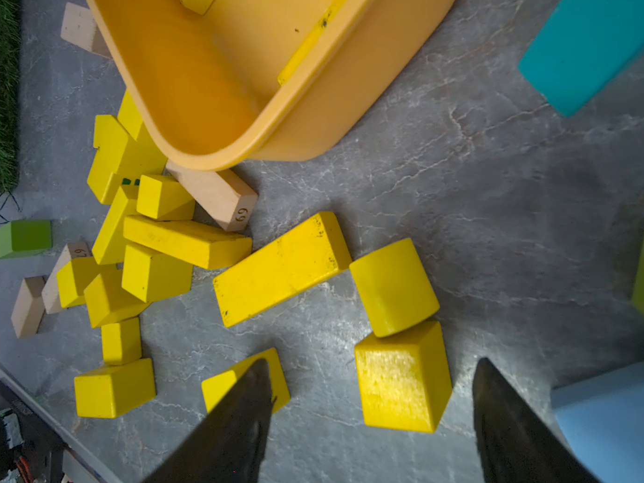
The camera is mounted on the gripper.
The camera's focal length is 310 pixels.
Query: In this picture, how far from the camera is the yellow cube located at (x=402, y=377)? Measure in cm.
Result: About 11.9 cm.
Query: Give the horizontal offset in the image from the fingertips to the yellow cube located at (x=402, y=377). Measure in cm.
Result: 1.2 cm right.
